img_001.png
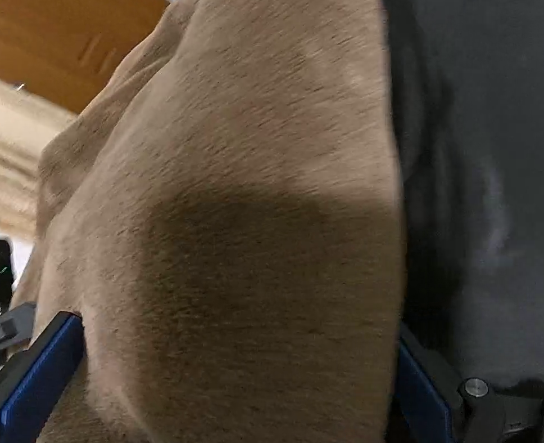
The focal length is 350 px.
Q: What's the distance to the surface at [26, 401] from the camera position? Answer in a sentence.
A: The range from the camera to the surface at [26, 401] is 6.2 centimetres.
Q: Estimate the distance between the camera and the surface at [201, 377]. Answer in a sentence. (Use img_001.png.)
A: Looking through the camera, the surface at [201, 377] is about 7.9 centimetres away.
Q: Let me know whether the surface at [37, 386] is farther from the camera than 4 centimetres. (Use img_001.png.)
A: yes
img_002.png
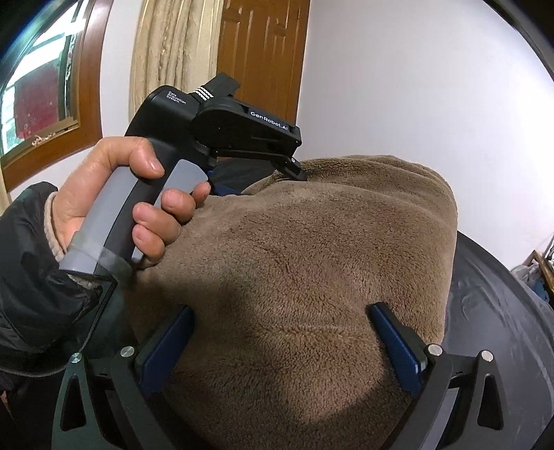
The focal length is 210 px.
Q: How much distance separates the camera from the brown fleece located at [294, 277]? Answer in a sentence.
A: The brown fleece located at [294, 277] has a depth from the camera of 10.9 centimetres.
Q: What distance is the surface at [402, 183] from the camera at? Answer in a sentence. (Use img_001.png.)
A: From the look of it, the surface at [402, 183] is 15.4 centimetres from the camera.
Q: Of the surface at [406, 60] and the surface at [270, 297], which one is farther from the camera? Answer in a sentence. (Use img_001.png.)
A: When the surface at [270, 297] and the surface at [406, 60] are compared by camera distance, the farther is the surface at [406, 60].
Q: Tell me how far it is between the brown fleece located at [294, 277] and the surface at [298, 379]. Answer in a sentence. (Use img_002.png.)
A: As the crow flies, the brown fleece located at [294, 277] to the surface at [298, 379] is 5.1 centimetres.
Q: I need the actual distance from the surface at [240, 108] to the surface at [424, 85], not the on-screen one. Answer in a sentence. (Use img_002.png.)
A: Going straight from the surface at [240, 108] to the surface at [424, 85] covers 145.7 centimetres.
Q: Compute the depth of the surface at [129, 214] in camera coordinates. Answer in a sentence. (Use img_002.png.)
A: The distance between the lens and the surface at [129, 214] is 10.9 centimetres.
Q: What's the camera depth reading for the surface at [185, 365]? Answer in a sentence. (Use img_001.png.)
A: From where the picture was taken, the surface at [185, 365] is about 8.0 centimetres away.
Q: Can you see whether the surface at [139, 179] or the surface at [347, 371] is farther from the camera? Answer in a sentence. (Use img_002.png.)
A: Ranking the surface at [139, 179] and the surface at [347, 371] by depth, the farther comes out as the surface at [139, 179].
